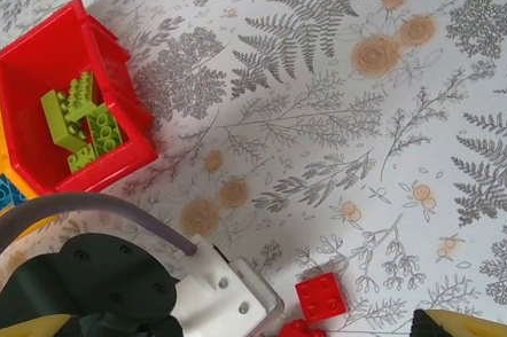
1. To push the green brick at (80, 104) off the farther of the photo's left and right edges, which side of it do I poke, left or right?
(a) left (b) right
(a)
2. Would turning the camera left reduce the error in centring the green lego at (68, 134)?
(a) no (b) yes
(b)
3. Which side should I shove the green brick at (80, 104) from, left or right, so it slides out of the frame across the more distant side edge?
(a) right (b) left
(b)
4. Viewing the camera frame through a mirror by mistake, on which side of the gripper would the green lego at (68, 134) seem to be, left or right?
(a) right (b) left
(a)
